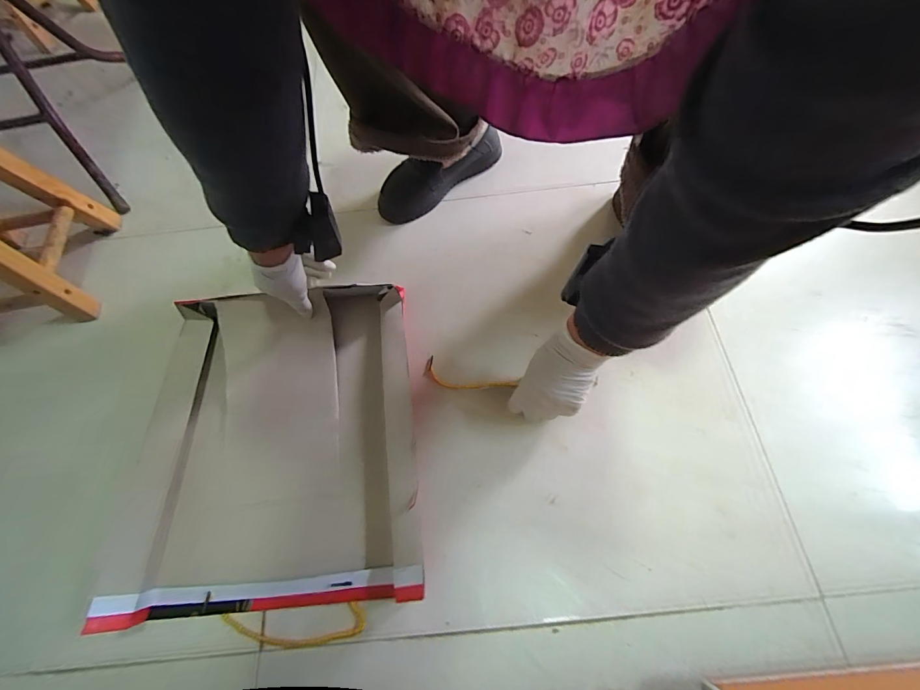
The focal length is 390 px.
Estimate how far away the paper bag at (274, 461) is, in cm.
48.2
